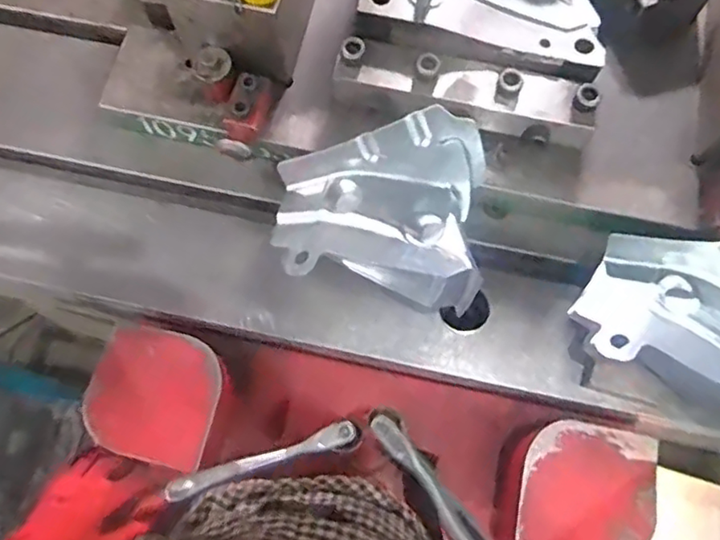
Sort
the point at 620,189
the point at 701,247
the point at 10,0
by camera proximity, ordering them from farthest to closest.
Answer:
1. the point at 10,0
2. the point at 620,189
3. the point at 701,247

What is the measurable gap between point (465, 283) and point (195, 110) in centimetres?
33.1

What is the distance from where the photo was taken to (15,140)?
2.202 feet

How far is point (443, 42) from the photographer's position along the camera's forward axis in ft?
1.97

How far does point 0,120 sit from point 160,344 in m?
0.33

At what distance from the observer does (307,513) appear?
430 mm

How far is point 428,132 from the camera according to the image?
1.807 ft

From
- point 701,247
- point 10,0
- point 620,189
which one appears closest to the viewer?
point 701,247

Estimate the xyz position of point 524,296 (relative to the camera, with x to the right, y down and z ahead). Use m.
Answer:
(0.166, 0.027, 0.620)

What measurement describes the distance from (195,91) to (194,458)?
36.6cm

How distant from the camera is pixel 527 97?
0.59m

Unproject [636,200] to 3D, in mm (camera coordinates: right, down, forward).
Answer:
(277, -70, 614)

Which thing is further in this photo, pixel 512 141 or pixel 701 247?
pixel 512 141

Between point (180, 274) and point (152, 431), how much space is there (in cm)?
16.0

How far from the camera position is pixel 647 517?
1.756 ft

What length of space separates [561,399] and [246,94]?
43.1 cm

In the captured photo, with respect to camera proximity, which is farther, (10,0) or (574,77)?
(10,0)

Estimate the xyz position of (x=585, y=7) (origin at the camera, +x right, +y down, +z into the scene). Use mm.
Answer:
(224, -261, 611)

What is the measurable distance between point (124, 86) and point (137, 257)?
0.18m

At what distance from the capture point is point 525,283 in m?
0.62

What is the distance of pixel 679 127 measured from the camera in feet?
2.03

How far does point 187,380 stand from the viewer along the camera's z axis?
0.58 m
